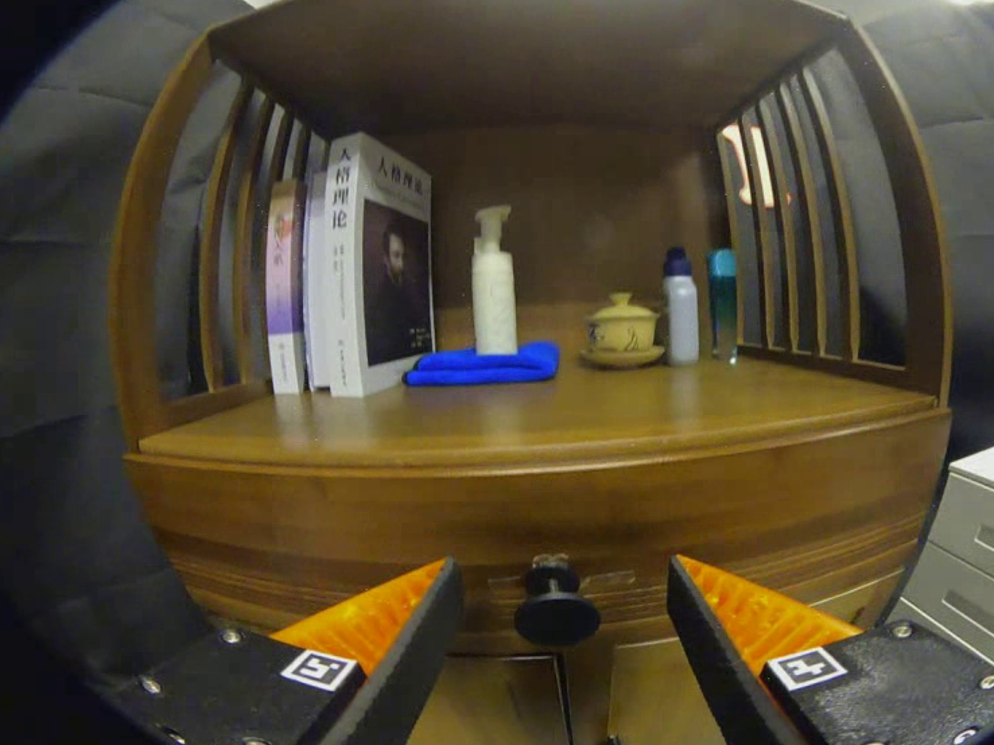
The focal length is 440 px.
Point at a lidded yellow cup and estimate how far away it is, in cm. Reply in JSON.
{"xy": [621, 330], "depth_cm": 41.8}
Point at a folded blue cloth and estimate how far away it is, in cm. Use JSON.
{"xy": [482, 364], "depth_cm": 38.2}
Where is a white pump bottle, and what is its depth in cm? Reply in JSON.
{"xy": [496, 284], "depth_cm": 42.5}
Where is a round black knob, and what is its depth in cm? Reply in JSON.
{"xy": [555, 609], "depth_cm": 15.1}
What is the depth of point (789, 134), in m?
0.334
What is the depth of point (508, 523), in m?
0.189
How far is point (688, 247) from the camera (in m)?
0.543
